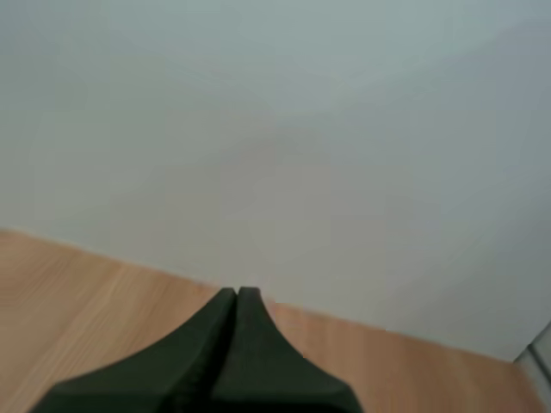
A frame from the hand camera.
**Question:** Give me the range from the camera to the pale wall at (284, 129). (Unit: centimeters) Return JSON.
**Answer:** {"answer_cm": 40.6}

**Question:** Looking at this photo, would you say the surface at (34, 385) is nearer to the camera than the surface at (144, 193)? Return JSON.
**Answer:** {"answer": true}

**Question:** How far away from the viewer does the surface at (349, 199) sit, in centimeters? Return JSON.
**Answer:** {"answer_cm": 44.3}

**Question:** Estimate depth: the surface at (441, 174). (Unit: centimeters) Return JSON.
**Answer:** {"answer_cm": 41.0}

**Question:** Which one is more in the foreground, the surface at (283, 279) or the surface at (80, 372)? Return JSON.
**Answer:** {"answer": "surface at (80, 372)"}

